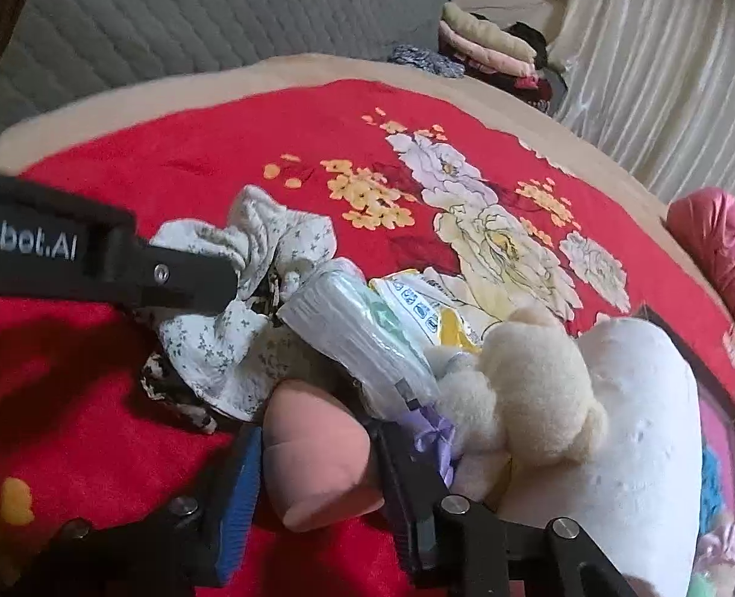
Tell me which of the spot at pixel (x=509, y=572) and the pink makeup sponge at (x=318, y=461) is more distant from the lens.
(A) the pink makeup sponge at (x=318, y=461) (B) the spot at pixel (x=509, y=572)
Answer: (A) the pink makeup sponge at (x=318, y=461)
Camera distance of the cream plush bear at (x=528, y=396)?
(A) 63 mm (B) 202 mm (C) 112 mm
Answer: (C) 112 mm
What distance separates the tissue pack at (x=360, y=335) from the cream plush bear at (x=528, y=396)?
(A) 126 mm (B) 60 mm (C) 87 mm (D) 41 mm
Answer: (B) 60 mm
